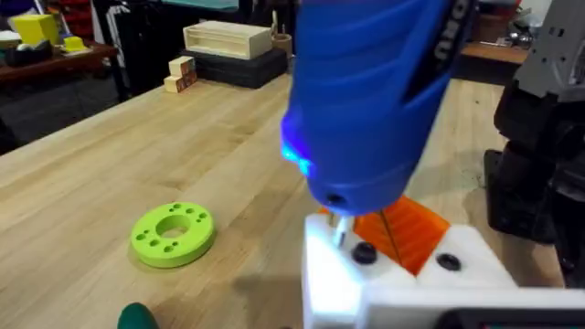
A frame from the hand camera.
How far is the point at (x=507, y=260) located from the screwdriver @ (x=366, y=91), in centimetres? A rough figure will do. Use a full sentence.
As the crow flies, the point at (x=507, y=260) to the screwdriver @ (x=366, y=91) is 37 centimetres.
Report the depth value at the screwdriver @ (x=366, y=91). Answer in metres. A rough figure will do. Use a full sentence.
The screwdriver @ (x=366, y=91) has a depth from the camera of 0.10 metres.
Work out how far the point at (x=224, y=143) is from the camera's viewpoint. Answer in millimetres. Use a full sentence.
From where the picture was taken, the point at (x=224, y=143) is about 566 millimetres away.
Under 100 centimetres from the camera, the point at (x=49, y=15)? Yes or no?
no
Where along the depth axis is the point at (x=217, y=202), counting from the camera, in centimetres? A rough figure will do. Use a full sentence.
The point at (x=217, y=202) has a depth from the camera of 44 centimetres.
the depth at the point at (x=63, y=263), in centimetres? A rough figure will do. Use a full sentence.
The point at (x=63, y=263) lies at roughly 35 centimetres from the camera.
